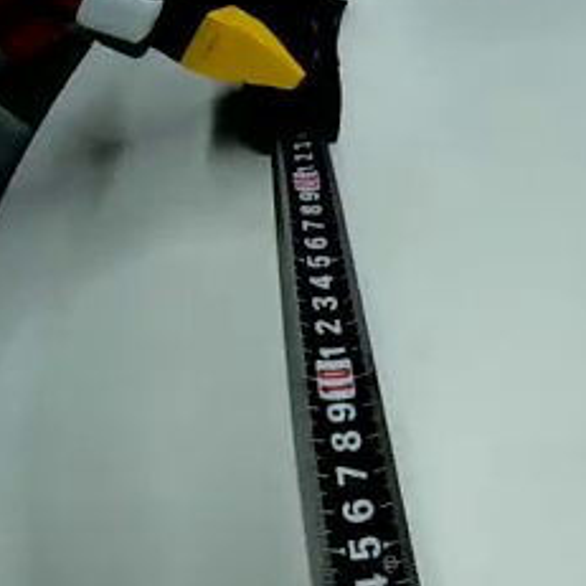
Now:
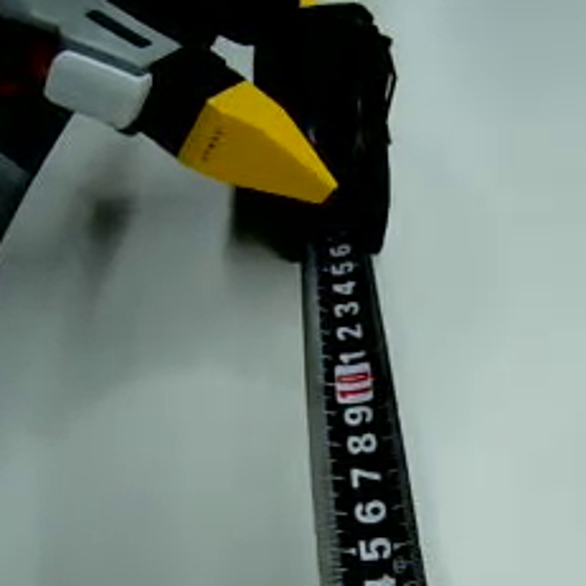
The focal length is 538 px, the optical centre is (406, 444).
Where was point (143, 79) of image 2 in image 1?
[156, 3]
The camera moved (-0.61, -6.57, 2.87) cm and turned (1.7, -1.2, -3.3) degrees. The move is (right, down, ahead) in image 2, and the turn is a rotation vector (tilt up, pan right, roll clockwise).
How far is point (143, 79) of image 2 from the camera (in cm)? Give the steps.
In image 1: (156, 3)
Lens distortion: too large to triangulate
Estimated depth ≈ 11.8 cm
